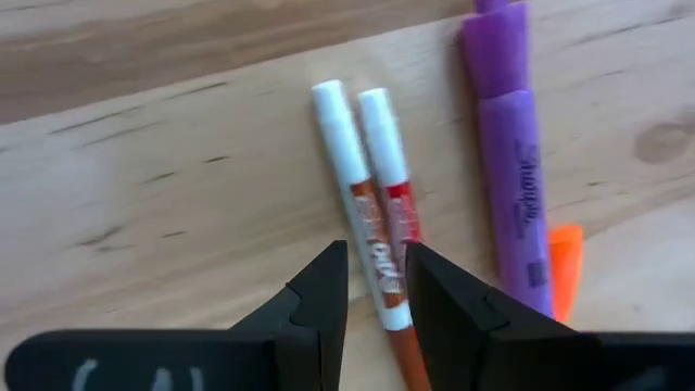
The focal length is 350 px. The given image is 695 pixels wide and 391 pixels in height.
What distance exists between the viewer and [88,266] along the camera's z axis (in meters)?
0.108

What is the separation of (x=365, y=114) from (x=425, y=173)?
0.032m

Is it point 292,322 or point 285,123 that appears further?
point 285,123

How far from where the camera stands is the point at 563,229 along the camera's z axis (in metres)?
0.150

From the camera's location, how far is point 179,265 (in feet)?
0.376

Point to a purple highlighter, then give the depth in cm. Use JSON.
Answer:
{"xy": [510, 163], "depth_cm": 11.8}

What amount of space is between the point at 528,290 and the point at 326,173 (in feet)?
0.295

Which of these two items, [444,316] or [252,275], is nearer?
[444,316]

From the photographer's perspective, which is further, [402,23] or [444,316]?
[402,23]

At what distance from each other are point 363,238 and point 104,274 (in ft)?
0.273

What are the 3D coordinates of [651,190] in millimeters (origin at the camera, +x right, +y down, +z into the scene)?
(136, -4, 158)

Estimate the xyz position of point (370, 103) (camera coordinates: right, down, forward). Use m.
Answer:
(0.006, -0.029, 0.109)

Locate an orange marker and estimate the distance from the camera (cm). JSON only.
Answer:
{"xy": [564, 261], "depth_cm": 14.8}

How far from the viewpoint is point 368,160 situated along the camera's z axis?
11.9 centimetres

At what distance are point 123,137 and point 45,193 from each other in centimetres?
2.7

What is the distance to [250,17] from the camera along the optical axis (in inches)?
3.82

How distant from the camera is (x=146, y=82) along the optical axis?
0.096 metres

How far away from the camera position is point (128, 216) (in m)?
0.106

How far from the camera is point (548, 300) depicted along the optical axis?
0.138 meters
